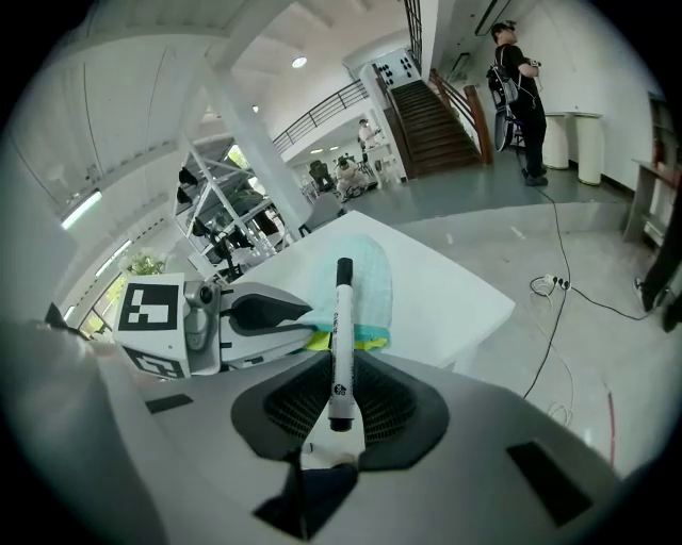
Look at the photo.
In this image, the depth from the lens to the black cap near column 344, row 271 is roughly 14 cm.
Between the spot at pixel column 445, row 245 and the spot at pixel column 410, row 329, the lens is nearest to the spot at pixel column 410, row 329.
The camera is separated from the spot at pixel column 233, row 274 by 132 cm.
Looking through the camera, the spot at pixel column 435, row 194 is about 160 cm away.
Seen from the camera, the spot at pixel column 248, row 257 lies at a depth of 169 cm.
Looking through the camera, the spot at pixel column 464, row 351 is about 12 cm away.
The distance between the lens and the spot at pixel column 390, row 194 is 227 cm.
